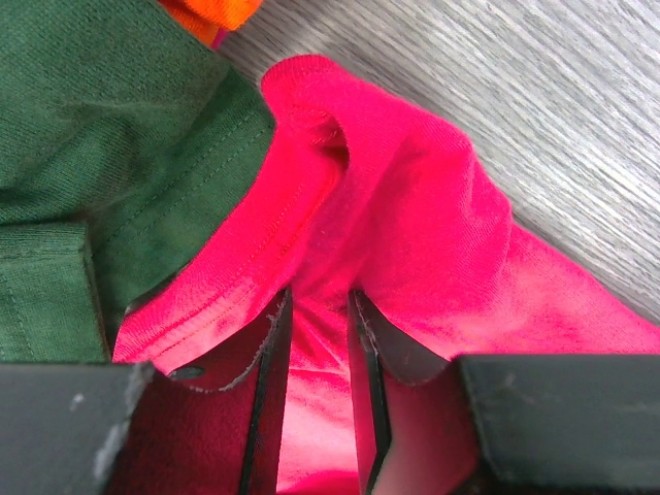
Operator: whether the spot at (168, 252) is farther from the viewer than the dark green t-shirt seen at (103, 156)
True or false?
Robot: True
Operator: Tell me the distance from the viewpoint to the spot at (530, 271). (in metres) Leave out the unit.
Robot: 0.143
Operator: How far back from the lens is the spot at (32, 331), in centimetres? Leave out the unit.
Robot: 11.1
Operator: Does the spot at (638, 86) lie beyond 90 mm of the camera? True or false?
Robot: True
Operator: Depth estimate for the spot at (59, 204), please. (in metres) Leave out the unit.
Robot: 0.098
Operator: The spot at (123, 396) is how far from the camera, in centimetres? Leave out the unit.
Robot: 3.2
